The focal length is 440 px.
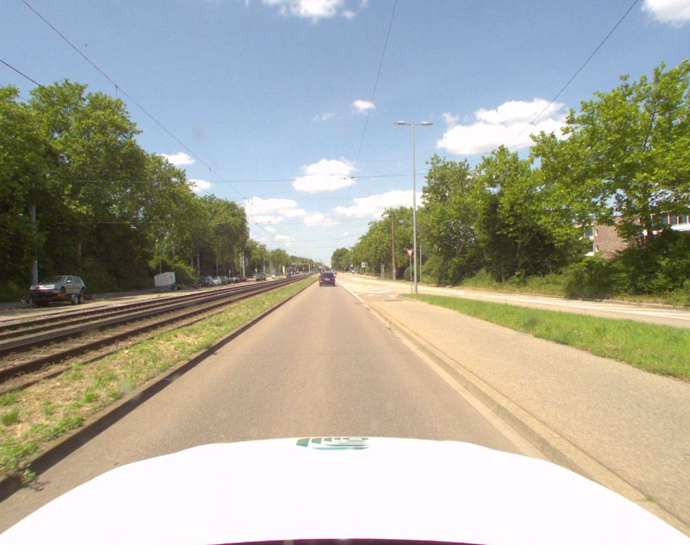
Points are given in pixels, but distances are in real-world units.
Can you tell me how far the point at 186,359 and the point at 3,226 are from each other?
3587 cm

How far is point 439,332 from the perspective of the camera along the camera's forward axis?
9645 mm

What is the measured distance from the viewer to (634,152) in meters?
21.4

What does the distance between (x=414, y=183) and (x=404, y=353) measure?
19.5 meters

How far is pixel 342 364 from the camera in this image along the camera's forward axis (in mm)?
7267

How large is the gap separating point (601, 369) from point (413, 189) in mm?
21296

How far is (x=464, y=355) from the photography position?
23.3 feet

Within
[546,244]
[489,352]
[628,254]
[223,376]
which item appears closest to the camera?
[223,376]

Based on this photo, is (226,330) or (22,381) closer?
(22,381)

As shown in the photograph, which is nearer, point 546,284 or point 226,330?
point 226,330

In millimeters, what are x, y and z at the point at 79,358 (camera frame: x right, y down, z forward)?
(-4862, 1561, 7905)

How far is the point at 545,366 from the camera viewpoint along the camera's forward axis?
604 centimetres

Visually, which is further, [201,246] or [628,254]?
[201,246]

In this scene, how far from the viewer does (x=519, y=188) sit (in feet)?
107

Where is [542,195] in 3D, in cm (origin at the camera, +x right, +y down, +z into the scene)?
(1518, -590, 3496)

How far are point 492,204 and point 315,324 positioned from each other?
1090 inches

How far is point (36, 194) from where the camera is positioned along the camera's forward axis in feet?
107

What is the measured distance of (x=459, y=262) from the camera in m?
47.0

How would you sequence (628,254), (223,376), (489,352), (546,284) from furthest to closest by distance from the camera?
(546,284) → (628,254) → (489,352) → (223,376)

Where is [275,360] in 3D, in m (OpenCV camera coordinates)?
(-1.21, 1.50, 7.61)

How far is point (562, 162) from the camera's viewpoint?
975 inches

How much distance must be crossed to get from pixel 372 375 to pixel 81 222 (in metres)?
40.0

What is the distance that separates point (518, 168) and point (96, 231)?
129ft
